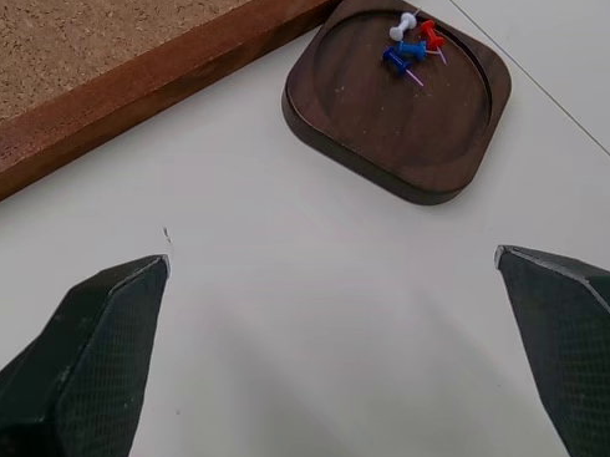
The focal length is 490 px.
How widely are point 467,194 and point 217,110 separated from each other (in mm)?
112

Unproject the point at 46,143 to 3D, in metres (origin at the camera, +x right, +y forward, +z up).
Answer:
(-0.090, 0.166, 0.030)

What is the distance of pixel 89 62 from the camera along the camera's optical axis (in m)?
0.183

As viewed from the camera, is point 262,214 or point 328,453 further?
point 262,214

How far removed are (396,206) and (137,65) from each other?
117 millimetres

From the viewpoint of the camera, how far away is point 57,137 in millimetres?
168

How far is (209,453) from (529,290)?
0.113m

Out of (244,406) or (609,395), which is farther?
(244,406)

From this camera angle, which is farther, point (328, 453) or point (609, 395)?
point (328, 453)

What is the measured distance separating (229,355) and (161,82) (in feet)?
0.345

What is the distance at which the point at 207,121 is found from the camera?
19.8 centimetres

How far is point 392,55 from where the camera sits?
0.212 metres

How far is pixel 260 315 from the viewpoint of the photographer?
0.575ft

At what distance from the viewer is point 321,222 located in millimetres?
193

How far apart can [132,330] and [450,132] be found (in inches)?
6.49

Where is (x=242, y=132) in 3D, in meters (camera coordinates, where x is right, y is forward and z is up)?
(-0.026, 0.199, 0.039)

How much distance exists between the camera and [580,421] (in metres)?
0.078

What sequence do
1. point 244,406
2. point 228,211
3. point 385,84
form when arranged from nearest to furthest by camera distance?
point 244,406 → point 228,211 → point 385,84

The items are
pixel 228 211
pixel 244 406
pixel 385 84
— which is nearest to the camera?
pixel 244 406

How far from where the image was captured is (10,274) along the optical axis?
0.164 m

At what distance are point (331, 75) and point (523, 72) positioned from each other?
4.21 inches

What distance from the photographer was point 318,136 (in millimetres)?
196

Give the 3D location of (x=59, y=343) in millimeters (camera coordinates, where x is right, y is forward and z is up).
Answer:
(-33, 64, -15)
